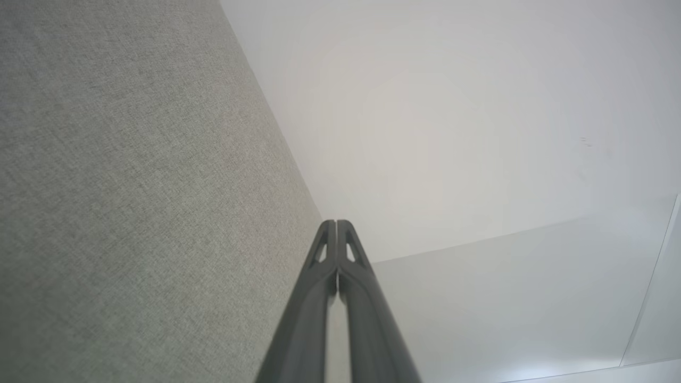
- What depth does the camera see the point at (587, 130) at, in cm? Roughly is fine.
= 54
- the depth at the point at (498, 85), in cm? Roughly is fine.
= 53
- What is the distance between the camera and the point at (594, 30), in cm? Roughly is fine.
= 45
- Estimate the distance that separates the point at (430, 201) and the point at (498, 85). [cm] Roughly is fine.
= 31
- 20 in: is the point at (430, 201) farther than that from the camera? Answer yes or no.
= yes
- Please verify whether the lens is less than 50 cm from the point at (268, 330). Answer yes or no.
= yes
